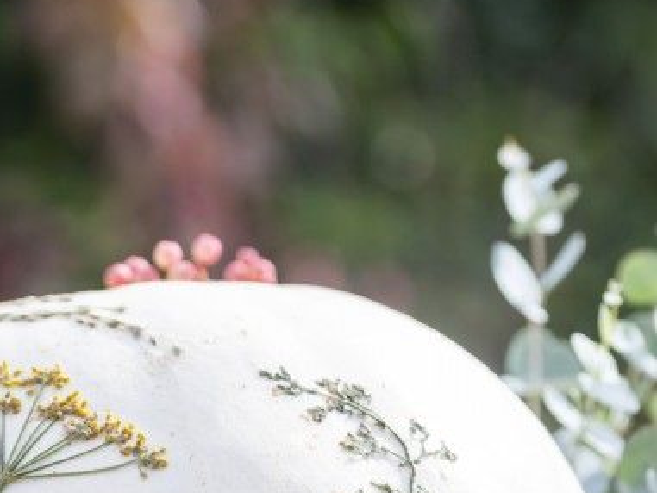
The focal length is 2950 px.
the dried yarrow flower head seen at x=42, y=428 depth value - 91.0 centimetres
